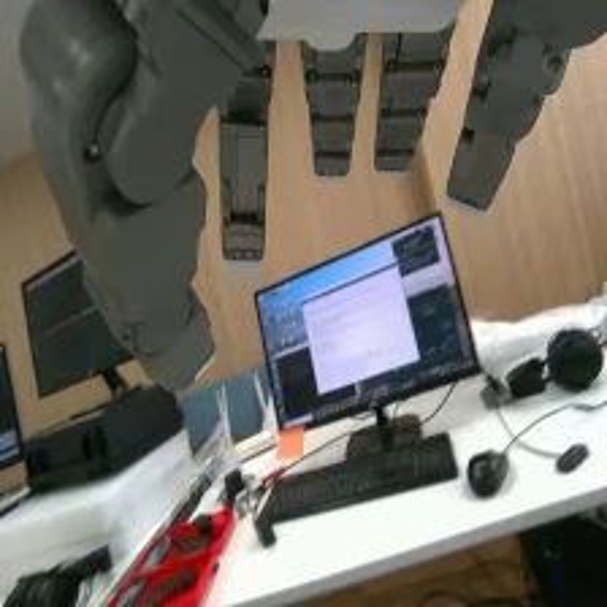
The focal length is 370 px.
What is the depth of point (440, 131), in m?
2.303
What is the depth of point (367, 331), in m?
0.962
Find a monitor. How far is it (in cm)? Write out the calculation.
Pixel: (383, 321)
Opposite edges: (266, 360), (460, 293)
Span in pixels = sqrt((460 - 266)^2 + (360 - 293)^2) = 205 px
Physical span ≈ 52.4 cm
Depth = focal length * physical span / span in pixels = 370 * 52.4 / 205 = 94.6 cm
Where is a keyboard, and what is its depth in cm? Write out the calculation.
Pixel: (424, 462)
Opposite edges: (263, 507), (451, 455)
Span in pixels = sqrt((451 - 263)^2 + (507 - 455)^2) = 195 px
Physical span ≈ 42.3 cm
Depth = focal length * physical span / span in pixels = 370 * 42.3 / 195 = 80.3 cm
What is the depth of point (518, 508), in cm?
57.5
